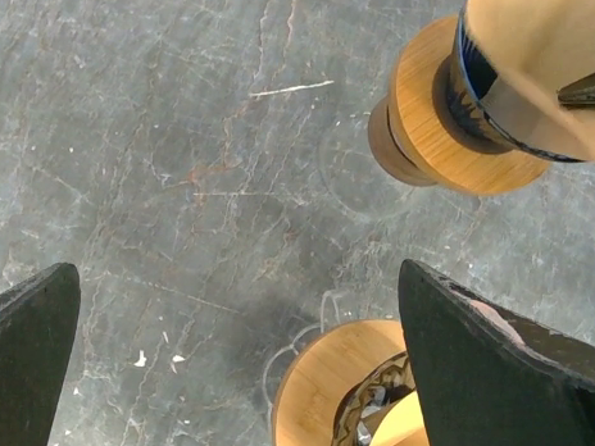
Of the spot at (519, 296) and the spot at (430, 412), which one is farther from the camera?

It would be the spot at (519, 296).

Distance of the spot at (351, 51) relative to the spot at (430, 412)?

About 37.0cm.

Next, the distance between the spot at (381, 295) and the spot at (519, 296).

I'd say 11.7cm.

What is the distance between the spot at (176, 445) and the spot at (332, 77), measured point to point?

The distance is about 29.6cm.

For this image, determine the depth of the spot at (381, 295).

That's 42.6cm.

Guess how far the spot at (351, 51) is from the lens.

Looks like 45.1cm.

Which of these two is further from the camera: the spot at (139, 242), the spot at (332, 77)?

It's the spot at (332, 77).

